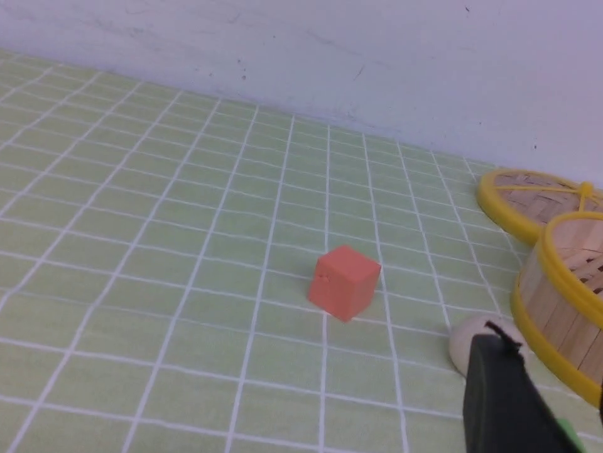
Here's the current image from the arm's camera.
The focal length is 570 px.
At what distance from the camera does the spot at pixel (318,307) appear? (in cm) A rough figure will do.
About 41 centimeters.

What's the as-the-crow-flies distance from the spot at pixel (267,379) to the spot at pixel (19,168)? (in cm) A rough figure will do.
It comes to 29 centimeters.

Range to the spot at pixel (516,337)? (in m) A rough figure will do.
0.43 meters.

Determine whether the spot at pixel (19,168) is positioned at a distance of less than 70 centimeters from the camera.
Yes

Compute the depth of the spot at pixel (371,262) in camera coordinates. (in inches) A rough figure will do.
That's 16 inches.

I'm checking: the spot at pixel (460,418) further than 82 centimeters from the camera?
No

